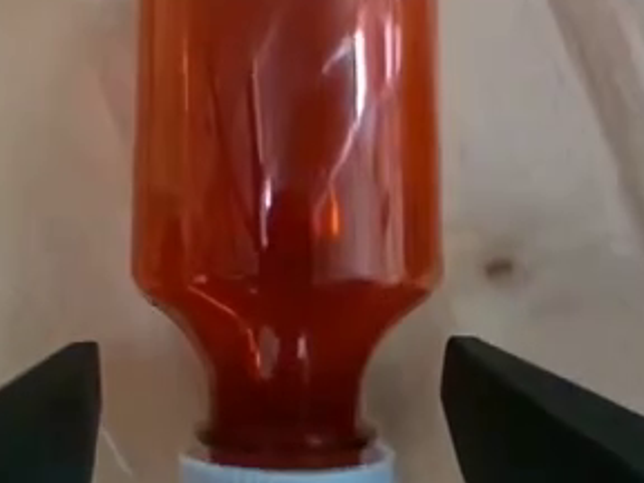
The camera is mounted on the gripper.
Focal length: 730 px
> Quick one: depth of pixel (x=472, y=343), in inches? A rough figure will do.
4 in
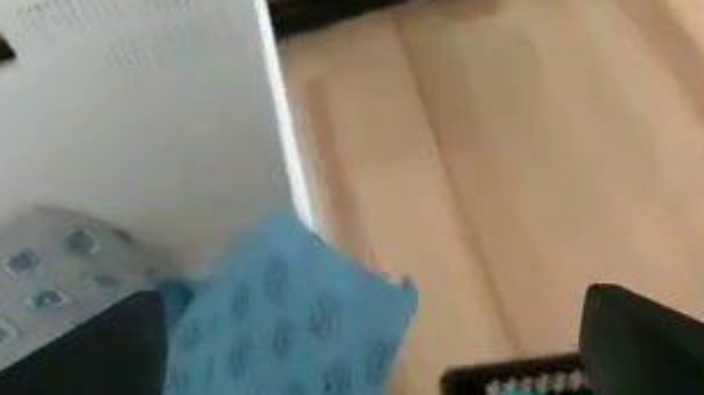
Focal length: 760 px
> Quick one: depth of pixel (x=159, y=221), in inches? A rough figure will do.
15 in
